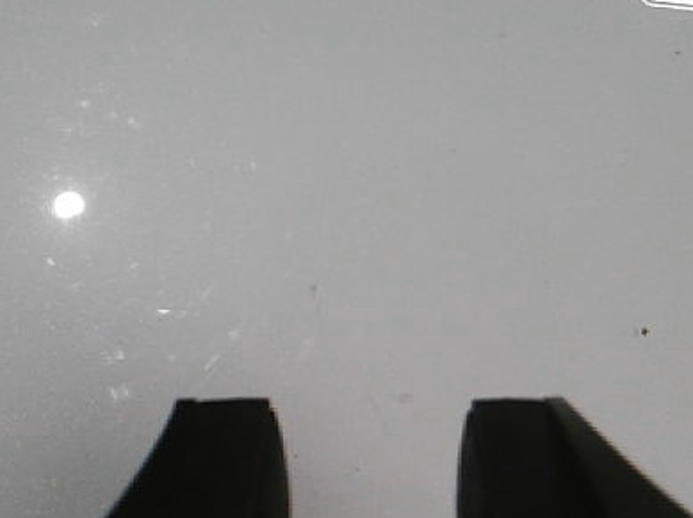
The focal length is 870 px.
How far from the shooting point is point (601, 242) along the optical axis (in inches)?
16.37

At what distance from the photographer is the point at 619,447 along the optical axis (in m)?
0.370

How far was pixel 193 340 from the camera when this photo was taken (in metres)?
0.376

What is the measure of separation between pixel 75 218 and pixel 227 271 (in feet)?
0.243

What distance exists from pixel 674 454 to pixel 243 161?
0.763 feet

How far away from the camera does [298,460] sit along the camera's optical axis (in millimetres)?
356

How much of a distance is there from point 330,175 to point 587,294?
13.2 centimetres

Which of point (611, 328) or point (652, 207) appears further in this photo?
point (652, 207)

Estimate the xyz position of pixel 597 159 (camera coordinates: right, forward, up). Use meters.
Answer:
(0.126, 0.439, 0.050)

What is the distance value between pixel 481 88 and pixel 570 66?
0.173ft

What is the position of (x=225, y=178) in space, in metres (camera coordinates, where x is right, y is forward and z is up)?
(-0.058, 0.416, 0.038)

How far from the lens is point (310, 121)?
43.6 cm

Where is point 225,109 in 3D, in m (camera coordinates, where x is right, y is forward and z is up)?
(-0.060, 0.435, 0.075)

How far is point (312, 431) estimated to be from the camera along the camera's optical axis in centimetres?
36.2

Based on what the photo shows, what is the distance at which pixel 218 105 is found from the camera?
436mm

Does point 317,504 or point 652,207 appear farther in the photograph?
point 652,207

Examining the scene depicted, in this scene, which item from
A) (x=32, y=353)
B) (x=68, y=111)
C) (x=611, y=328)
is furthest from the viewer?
(x=68, y=111)

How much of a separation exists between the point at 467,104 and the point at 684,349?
0.159 m

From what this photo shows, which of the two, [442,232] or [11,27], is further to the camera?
[11,27]

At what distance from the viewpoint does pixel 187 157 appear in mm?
420

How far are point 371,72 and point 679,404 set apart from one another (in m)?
0.219

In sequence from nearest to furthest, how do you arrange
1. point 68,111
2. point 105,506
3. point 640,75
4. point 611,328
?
point 105,506
point 611,328
point 68,111
point 640,75

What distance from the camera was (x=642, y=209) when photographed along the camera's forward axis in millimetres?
427
